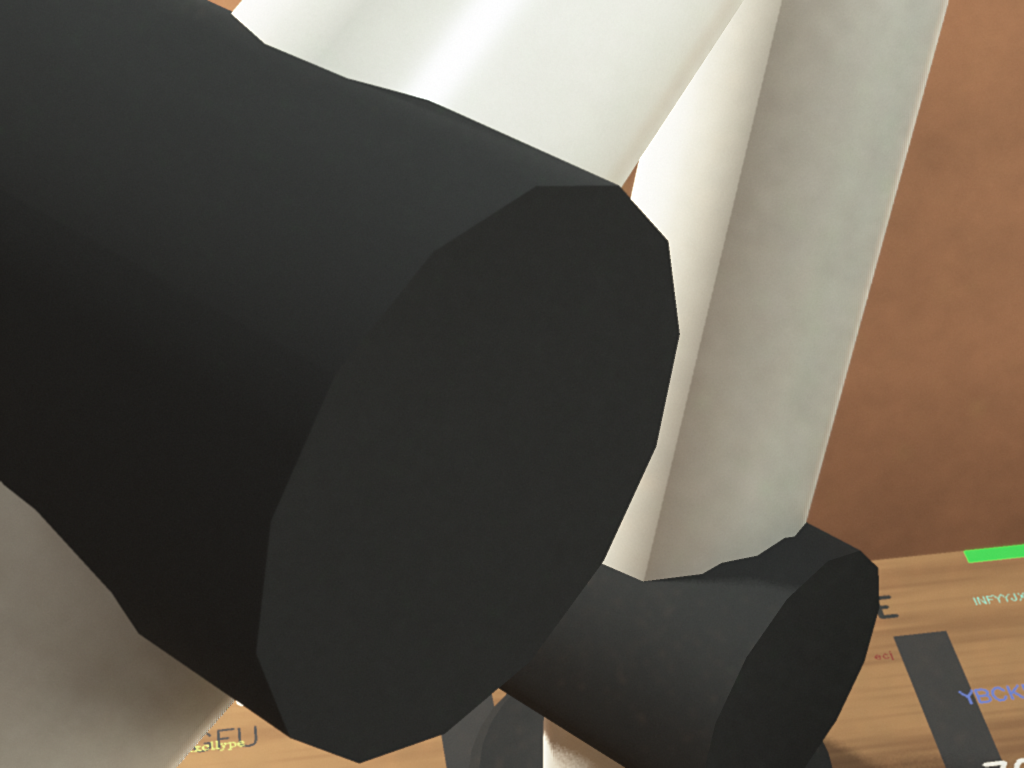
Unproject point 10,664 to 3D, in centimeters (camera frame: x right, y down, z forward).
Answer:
(-7.6, 4.2, 32.0)

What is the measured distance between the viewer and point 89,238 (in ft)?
0.992

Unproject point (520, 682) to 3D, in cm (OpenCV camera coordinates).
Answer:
(0.3, 9.4, 66.7)

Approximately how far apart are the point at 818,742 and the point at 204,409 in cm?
44.1

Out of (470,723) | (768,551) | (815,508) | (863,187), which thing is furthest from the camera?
(815,508)

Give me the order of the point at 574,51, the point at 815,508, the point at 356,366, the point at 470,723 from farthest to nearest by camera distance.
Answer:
the point at 815,508, the point at 470,723, the point at 574,51, the point at 356,366

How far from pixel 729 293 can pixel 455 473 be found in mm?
291

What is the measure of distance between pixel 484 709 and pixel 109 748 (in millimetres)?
470

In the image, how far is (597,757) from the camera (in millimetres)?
677

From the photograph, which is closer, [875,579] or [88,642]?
[88,642]

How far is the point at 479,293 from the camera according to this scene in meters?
0.296

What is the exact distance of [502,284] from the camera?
0.984 feet

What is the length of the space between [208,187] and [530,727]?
46.6 centimetres

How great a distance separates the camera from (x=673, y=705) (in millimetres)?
623

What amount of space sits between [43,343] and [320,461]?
5.0 centimetres

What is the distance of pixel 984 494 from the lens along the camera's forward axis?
125.8cm

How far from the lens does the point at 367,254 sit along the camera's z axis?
28.6 centimetres

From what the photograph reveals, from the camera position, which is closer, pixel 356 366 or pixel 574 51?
pixel 356 366

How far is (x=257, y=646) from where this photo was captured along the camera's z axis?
0.289 m

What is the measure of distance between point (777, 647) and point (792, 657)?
1.5cm

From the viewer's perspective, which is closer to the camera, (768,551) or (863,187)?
(863,187)

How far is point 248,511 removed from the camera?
0.925 ft

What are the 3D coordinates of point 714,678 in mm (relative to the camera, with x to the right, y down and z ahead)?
(59, 86, 616)
